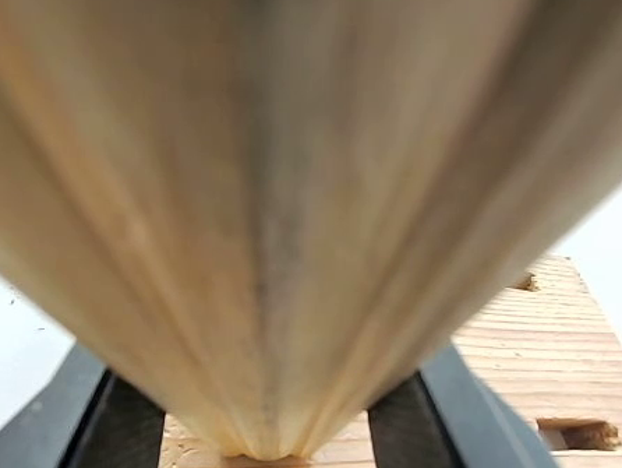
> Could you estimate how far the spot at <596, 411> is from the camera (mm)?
130 mm.
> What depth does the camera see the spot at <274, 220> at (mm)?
45 mm.
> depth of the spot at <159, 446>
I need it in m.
0.076 m.
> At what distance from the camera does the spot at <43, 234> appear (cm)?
4.6 cm.
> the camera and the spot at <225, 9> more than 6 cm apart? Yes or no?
No.
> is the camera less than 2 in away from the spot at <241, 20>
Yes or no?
Yes.
